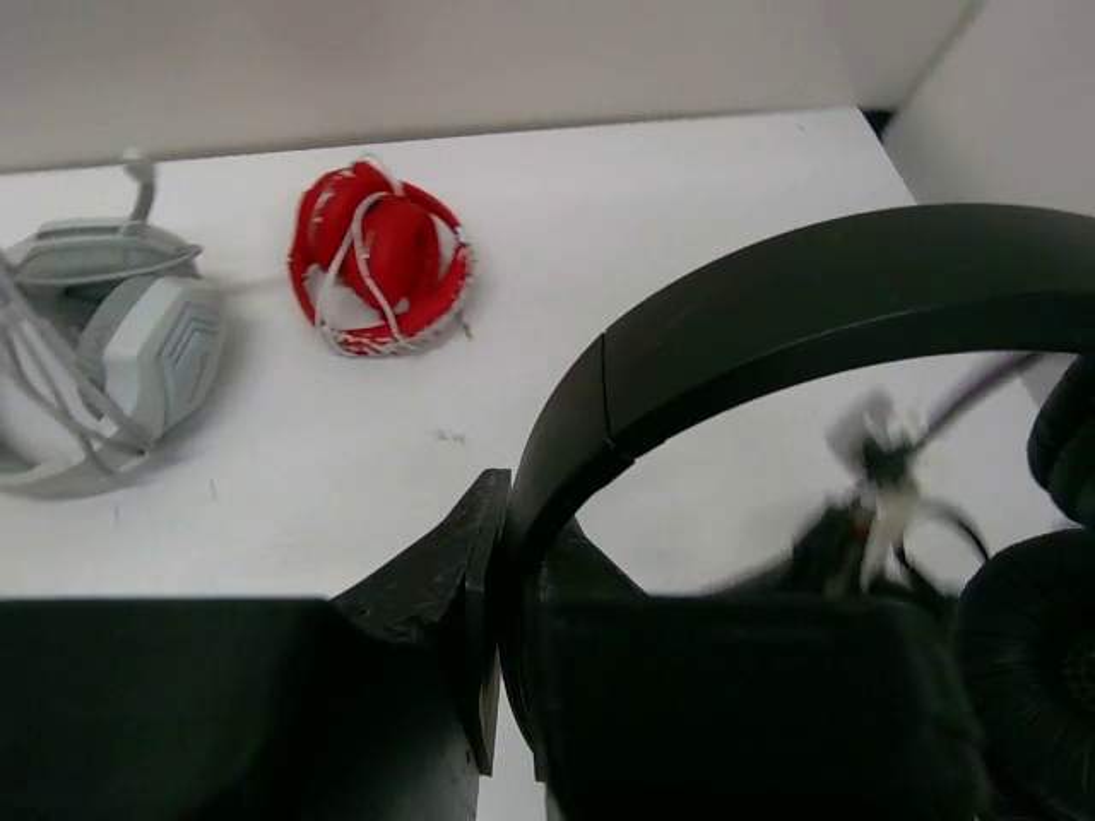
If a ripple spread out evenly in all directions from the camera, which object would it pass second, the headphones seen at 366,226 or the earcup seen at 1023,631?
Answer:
the headphones
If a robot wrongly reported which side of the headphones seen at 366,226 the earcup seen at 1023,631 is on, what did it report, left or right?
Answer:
left
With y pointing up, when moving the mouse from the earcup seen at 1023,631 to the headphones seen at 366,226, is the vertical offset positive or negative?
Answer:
positive
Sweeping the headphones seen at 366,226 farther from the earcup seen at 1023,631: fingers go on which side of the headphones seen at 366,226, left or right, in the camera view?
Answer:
right
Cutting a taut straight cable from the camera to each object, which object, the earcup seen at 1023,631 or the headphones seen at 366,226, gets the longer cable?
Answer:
the headphones
